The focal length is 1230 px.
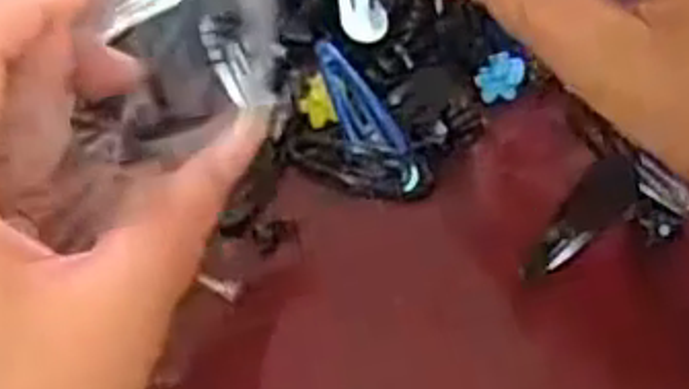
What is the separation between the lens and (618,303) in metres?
0.41

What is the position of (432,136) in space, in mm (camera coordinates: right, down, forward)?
(25, -16, 342)

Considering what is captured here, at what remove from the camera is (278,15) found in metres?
0.35

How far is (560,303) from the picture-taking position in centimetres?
40.9

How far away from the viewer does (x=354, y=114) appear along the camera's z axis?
0.34m

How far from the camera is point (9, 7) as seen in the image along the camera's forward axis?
26.7 centimetres

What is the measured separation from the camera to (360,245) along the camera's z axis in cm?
41.2

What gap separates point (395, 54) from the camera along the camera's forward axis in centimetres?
34.5

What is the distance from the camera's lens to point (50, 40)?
269 millimetres

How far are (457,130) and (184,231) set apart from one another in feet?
0.34

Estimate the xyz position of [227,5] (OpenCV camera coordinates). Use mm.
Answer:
(-33, -54, 349)

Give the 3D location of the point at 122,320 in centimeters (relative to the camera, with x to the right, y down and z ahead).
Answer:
(-4.7, 2.6, 26.2)

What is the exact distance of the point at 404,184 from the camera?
1.133 ft
